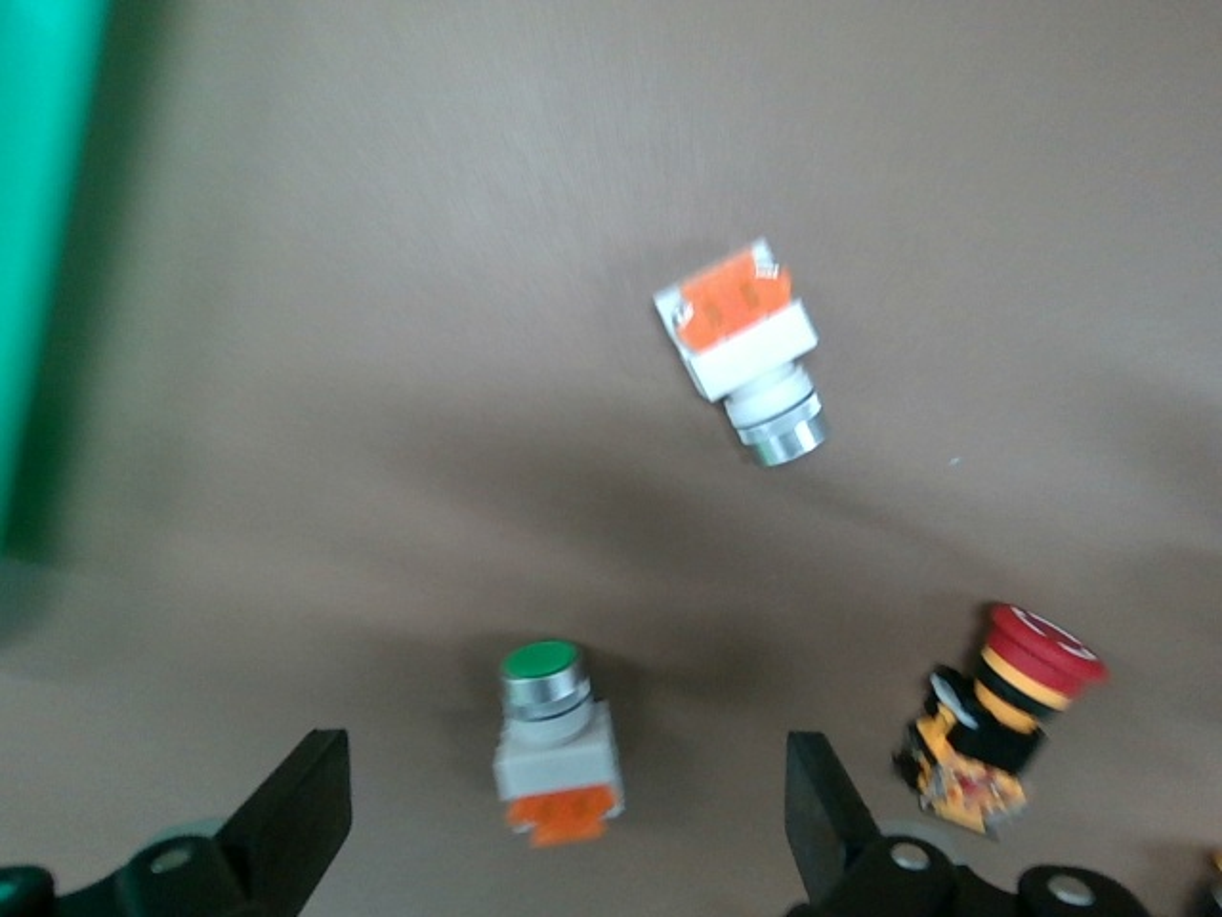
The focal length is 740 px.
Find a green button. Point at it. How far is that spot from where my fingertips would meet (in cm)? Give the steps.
Where the fingertips would meet: at (570, 746), depth: about 16.4 cm
Green button: at (545, 658), depth: about 25.1 cm
Forward = object depth - fingertip depth = 25.1 - 16.4 = 8.7 cm
Right of the fingertips: about -1.4 cm
Down from the fingertips: about 0.3 cm
Distance = sqrt(forward^2 + right^2 + down^2) = sqrt(8.7^2 + (-1.4)^2 + 0.3^2) = 8.8 cm
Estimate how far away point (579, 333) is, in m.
0.24
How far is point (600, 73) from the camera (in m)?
0.22
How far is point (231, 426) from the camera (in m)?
0.24
